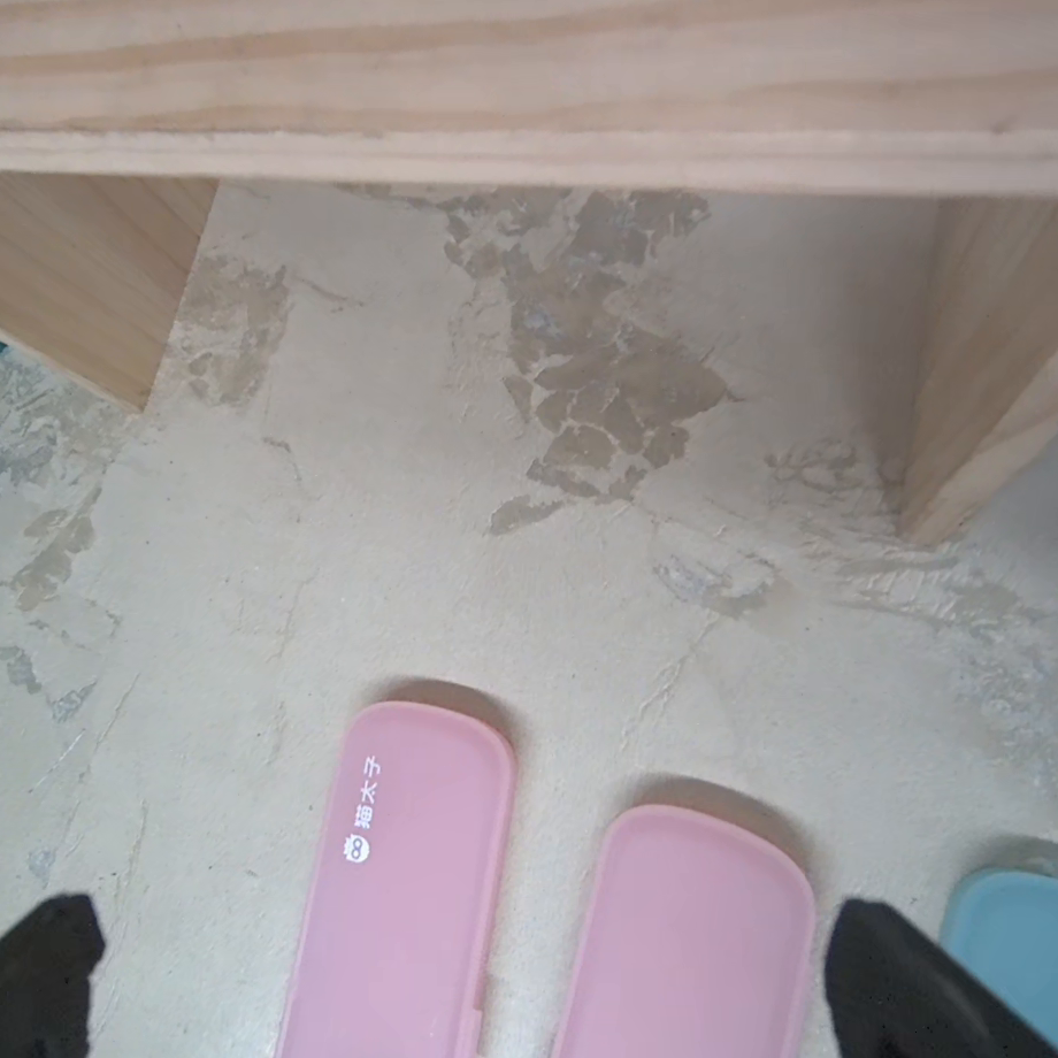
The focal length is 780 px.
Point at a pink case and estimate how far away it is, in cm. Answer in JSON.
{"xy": [400, 903], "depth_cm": 30.5}
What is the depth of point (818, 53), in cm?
12.6
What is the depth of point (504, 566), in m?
0.347
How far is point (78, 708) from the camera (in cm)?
39.5
